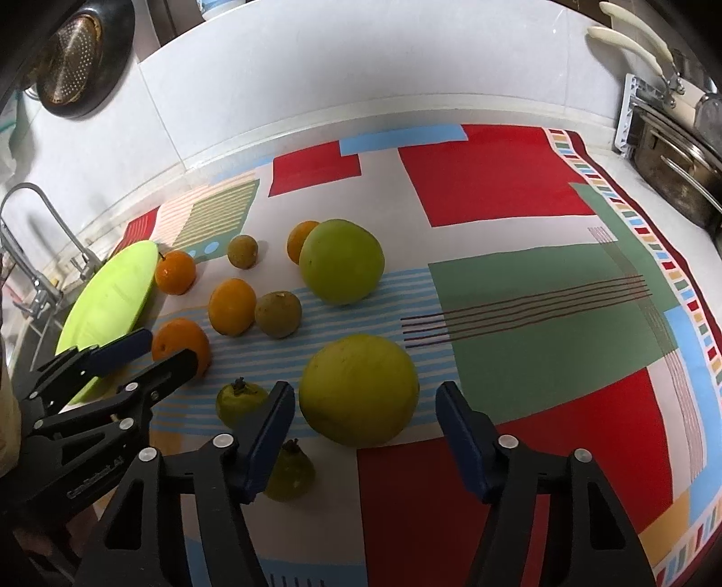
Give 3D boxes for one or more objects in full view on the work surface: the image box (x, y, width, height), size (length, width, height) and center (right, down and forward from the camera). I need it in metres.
1. yellow-green pomelo: [299, 334, 120, 114]; [0.046, 0.040, 0.043]; [0.001, 0.045, 0.112] m
2. yellow-green pomelo: [299, 219, 86, 86]; [0.045, 0.032, 0.045]; [-0.010, -0.012, 0.159] m
3. brown kiwi: [255, 291, 47, 48]; [0.028, 0.021, 0.022]; [-0.048, 0.014, 0.161] m

